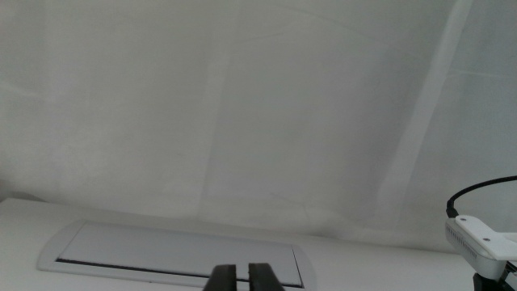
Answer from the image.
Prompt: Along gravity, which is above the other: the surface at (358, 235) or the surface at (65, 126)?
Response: The surface at (65, 126)

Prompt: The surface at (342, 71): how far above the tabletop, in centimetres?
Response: 26.6 centimeters

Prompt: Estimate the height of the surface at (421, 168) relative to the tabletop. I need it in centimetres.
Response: 13.7 centimeters

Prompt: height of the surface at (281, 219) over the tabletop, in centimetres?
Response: 1.5 centimeters

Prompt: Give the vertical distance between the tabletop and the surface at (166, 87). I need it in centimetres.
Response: 20.3 centimeters

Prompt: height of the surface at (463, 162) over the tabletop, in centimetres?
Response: 15.7 centimeters

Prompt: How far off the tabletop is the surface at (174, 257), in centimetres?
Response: 0.0 centimeters

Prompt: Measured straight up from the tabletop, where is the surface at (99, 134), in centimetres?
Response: 11.9 centimeters

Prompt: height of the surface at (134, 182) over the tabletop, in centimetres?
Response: 4.8 centimeters

